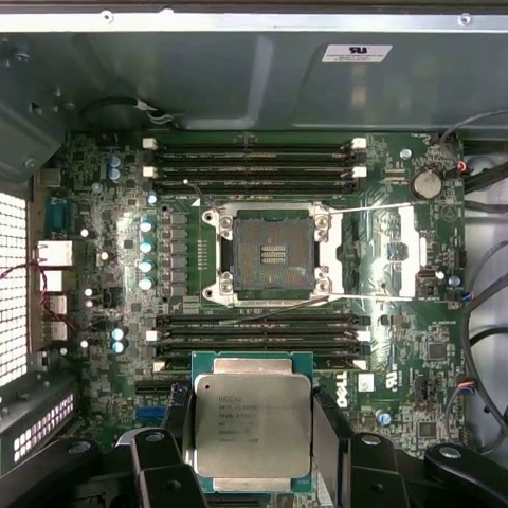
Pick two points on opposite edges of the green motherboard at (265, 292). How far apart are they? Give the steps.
Physical span ≈ 28.3 cm
Endpoints: (63, 289), (464, 295)
Span in the image = sqrt((464 - 63)^2 + (295 - 289)^2) = 401 px
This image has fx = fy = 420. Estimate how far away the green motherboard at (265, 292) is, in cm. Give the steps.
Depth = focal length * physical span / span in the image = 420 * 28.3 / 401 = 29.6 cm
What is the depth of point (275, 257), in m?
0.307
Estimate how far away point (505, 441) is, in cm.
30.8
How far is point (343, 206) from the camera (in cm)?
31.1
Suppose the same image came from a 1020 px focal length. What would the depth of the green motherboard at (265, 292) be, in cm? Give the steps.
Depth = focal length * physical span / span in the image = 1020 * 28.3 / 401 = 72.0 cm
